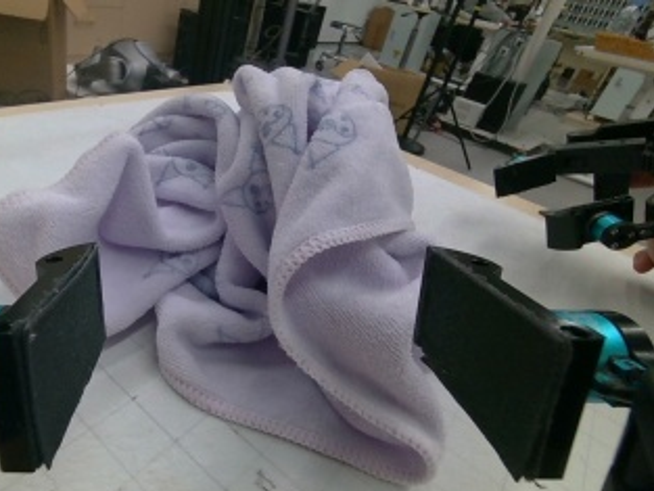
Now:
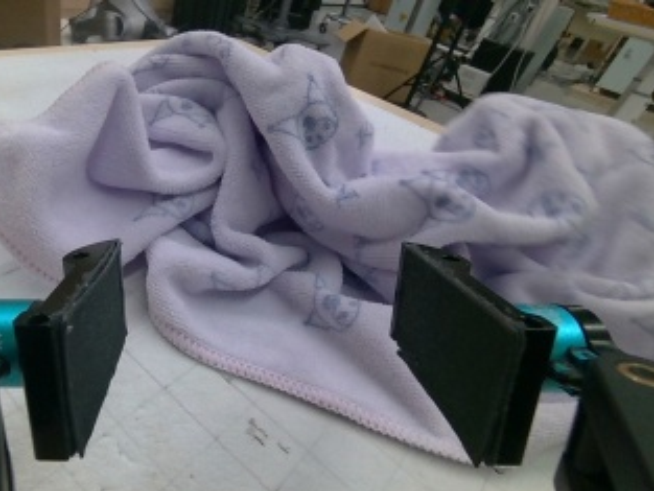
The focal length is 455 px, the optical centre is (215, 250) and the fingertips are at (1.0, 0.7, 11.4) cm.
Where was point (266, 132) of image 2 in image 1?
[266, 192]
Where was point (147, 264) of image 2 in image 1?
[156, 319]
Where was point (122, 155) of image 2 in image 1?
[132, 217]
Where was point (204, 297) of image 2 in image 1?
[211, 350]
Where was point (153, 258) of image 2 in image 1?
[162, 313]
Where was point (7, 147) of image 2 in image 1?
[29, 215]
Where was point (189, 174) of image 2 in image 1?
[194, 232]
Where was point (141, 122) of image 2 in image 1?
[149, 186]
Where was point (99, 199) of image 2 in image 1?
[111, 258]
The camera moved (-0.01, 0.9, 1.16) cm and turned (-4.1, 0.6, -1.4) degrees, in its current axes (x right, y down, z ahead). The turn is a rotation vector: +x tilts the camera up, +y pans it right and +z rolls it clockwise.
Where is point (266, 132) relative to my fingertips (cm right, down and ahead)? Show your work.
Same point in image 1: (266, 192)
Lens distortion: small
With the camera's turn undone = (266, 192) rotated by (4.1, -0.6, 1.4) degrees = (264, 160)
Shift in y = 160 − 132 = 28 px
Pixels from centre = 160 − 250 = -90 px
Depth = (focal length × move down − pixels from centre × move ahead) / shift = (455 × 0.9 − (-90) × 1.16) / 28 = (409.5 − (-104.4)) / 28 = 513.9 / 28 = 18.4 cm
Right of the camera = (x − centre x) × depth / focal length = (266 − 215) × 18.4 / 455 = 2.1 cm
Down from the camera = (y − centre y) × depth / focal length = (132 − 250) × 18.4 / 455 = -4.8 cm
Offset = (right, down, depth) − fingertips = (2.1, -4.8, 18.4) − (1.0, 0.7, 11.4) = (1.1, -5.5, 7.0) cm
Between the fingers? no
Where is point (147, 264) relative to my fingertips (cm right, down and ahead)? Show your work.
Same point in image 1: (156, 319)
Lens distortion: small
With the camera's turn undone = (156, 319) rotated by (4.1, -0.6, 1.4) degrees = (150, 285)
Shift in y = 285 − 264 = 21 px
Pixels from centre = 285 − 250 = 35 px
Depth = (focal length × move down − pixels from centre × move ahead) / shift = (455 × 0.9 − 35 × 1.16) / 21 = (409.5 − 40.6) / 21 = 368.9 / 21 = 17.6 cm
Right of the camera = (x − centre x) × depth / focal length = (147 − 215) × 17.6 / 455 = -2.6 cm
Down from the camera = (y − centre y) × depth / focal length = (264 − 250) × 17.6 / 455 = 0.5 cm
Offset = (right, down, depth) − fingertips = (-2.6, 0.5, 17.6) − (1.0, 0.7, 11.4) = (-3.6, -0.2, 6.2) cm
Between the fingers? no
